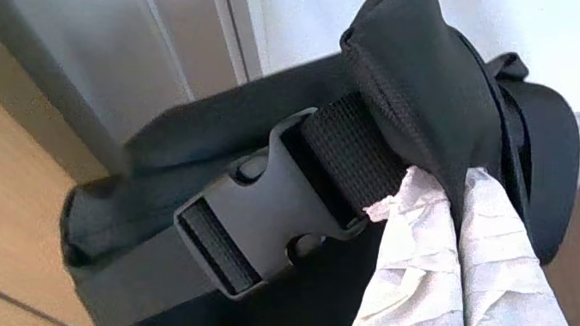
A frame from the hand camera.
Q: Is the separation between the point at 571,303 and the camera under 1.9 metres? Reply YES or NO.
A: YES
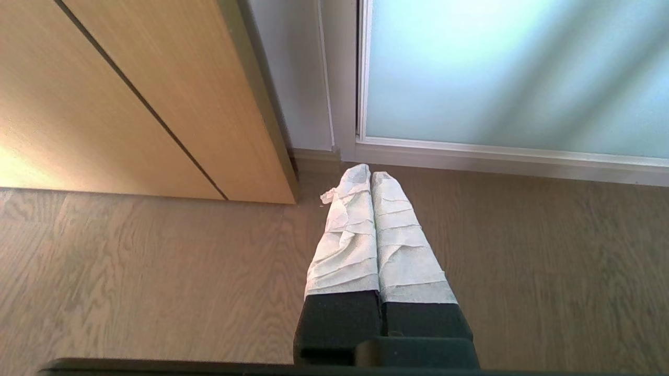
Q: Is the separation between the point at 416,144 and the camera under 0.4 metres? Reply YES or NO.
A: NO
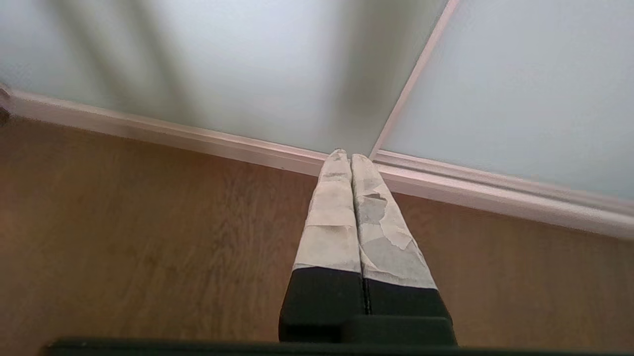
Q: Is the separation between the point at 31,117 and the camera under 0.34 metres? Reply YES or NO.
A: NO
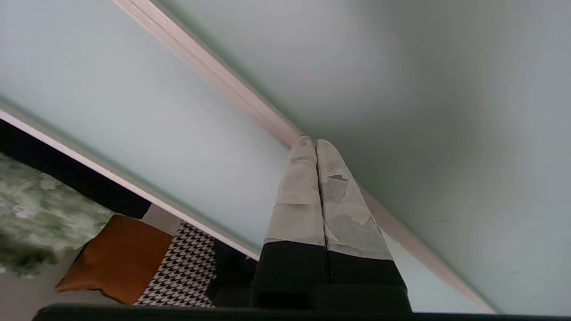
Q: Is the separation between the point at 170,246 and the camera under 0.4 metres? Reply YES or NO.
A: NO
